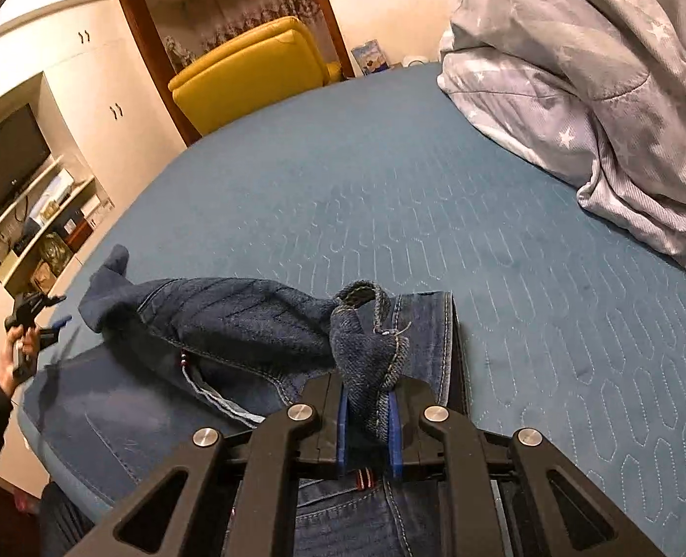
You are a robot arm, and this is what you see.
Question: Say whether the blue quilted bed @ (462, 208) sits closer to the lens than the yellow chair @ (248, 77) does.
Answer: yep

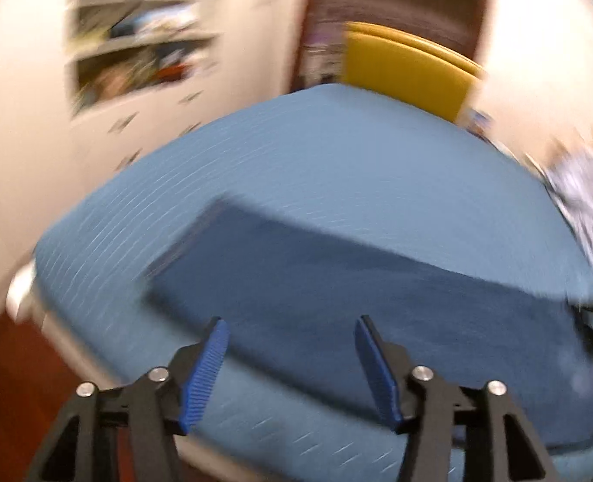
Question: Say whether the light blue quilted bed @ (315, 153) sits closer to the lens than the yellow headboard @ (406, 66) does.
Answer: yep

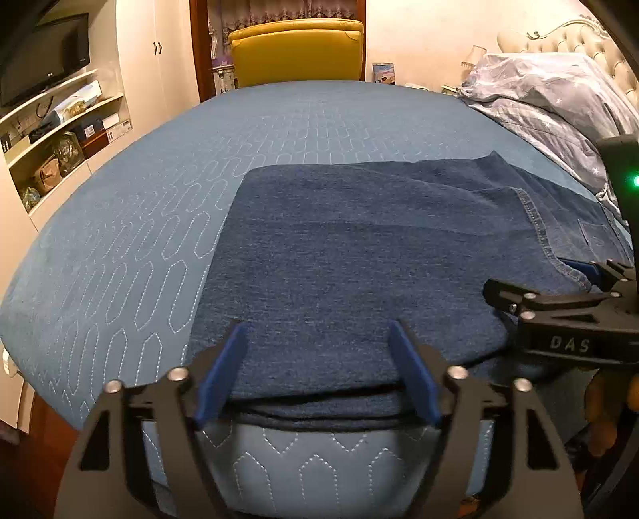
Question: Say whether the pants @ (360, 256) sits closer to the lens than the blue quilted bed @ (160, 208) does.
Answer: yep

